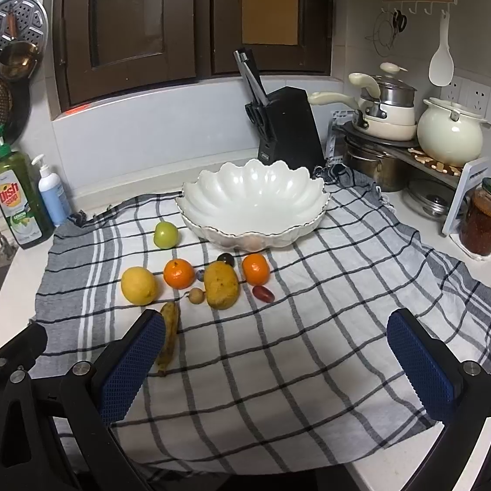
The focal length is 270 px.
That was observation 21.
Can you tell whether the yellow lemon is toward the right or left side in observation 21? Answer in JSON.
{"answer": "left"}
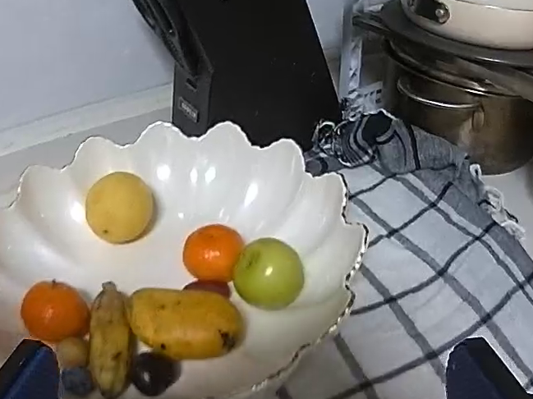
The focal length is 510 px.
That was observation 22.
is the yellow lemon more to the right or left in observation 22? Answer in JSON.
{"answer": "left"}
